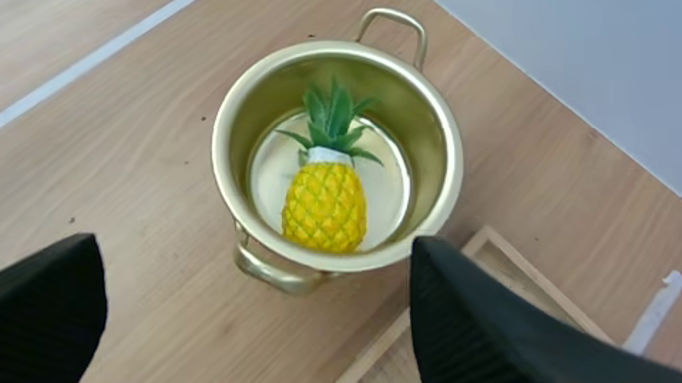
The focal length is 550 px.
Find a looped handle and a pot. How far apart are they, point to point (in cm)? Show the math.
Looped handle: pixel (295, 284), depth ~ 29.9 cm
Pot: pixel (412, 134), depth ~ 41.6 cm
Offset in the image plane ~ 11.2 cm
Depth offset = 41.6 - 29.9 = 11.7 cm
Straight-line distance = sqrt(offset in the image plane**2 + depth offset**2) = sqrt(11.2**2 + 11.7**2) = 16.2 cm
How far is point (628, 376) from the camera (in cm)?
6.1
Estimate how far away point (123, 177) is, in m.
0.414
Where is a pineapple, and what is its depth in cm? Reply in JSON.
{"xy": [323, 215], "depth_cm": 35.3}
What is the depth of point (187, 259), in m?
0.389
